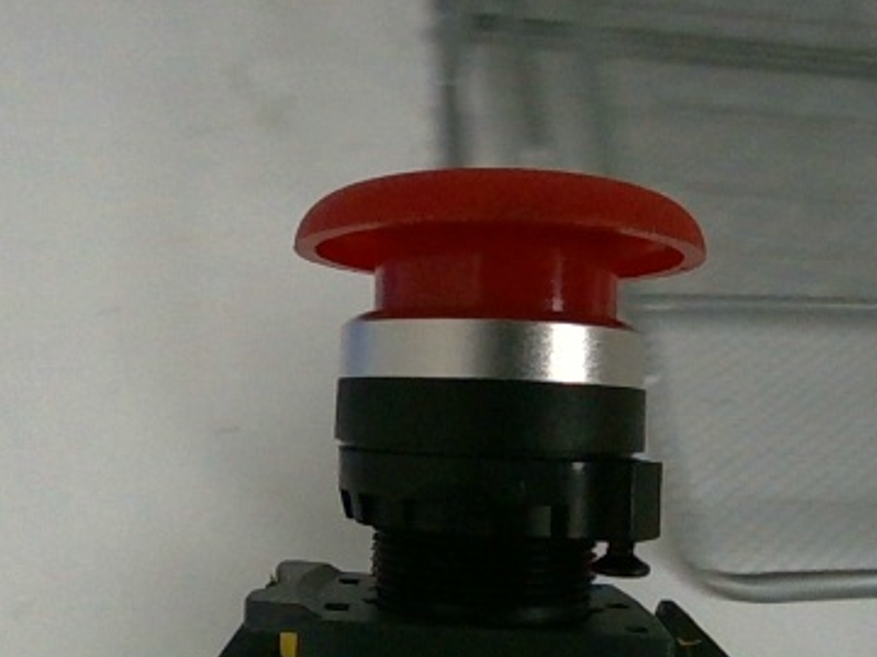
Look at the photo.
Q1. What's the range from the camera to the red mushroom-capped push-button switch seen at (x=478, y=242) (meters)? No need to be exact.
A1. 0.08m.

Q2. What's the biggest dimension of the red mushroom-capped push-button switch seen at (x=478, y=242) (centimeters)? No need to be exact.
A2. 4cm.

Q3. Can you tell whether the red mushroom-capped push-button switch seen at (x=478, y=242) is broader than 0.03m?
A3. No.

